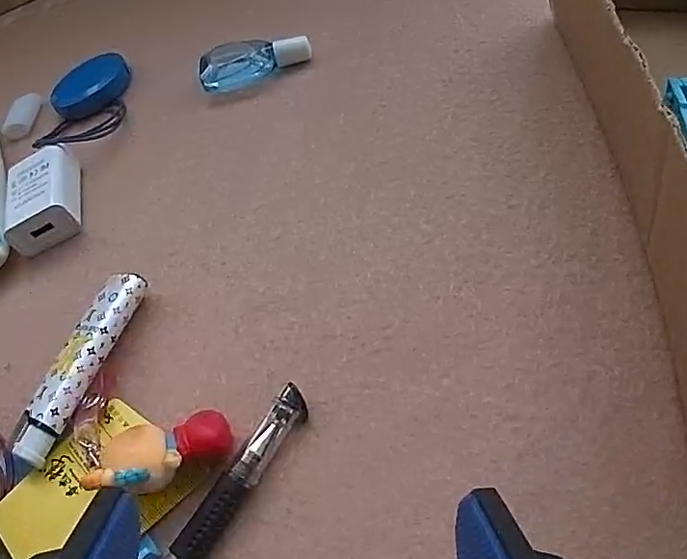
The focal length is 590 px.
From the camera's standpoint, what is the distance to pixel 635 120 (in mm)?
167

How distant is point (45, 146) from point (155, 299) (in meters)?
0.117

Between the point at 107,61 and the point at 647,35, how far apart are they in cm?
28.7

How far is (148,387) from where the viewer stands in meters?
0.201

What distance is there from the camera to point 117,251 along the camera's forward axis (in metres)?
0.240

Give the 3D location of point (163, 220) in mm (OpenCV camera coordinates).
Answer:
(-76, -26, 244)

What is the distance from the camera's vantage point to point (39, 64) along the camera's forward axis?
362mm

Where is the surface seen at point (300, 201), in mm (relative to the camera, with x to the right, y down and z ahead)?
(-17, -30, 231)

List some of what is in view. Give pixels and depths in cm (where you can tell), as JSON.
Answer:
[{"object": "cardboard box", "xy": [659, 214], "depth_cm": 16.1}, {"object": "clear pen", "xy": [235, 493]}, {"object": "red cap", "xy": [207, 435], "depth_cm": 17.0}]

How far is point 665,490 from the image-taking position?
146 millimetres

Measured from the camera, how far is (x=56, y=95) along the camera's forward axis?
304 mm

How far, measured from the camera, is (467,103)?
241 mm

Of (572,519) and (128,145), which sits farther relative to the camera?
(128,145)

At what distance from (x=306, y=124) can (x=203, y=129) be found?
2.03 inches

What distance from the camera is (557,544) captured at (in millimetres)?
146

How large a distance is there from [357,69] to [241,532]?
20.6cm

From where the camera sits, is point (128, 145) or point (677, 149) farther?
point (128, 145)

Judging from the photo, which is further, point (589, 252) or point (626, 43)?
point (589, 252)
